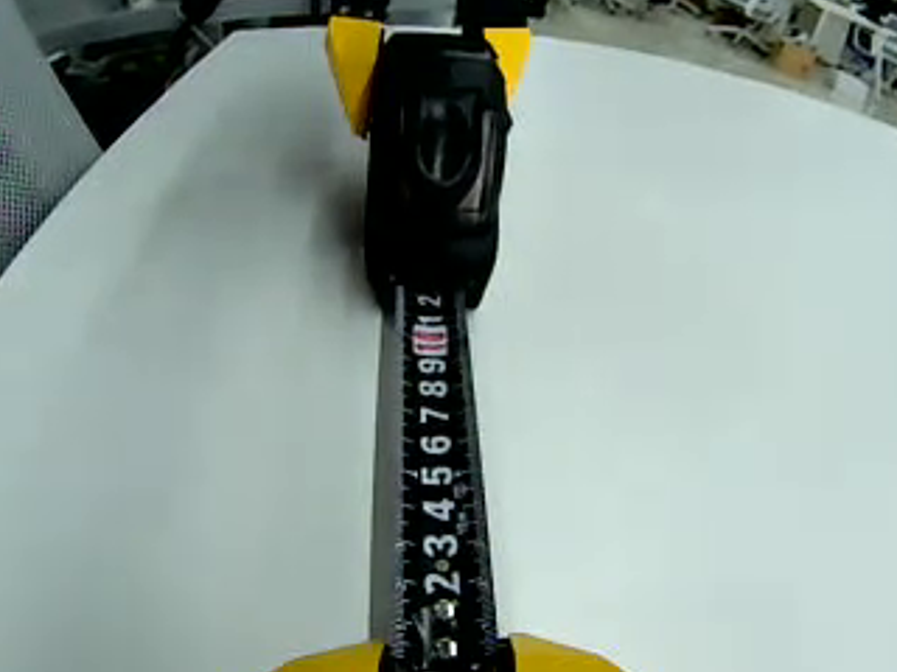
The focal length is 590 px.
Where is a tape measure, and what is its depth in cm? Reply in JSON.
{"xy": [444, 628], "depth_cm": 12.0}
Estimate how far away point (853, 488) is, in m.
0.170
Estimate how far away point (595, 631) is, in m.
0.134
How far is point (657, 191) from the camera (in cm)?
29.7
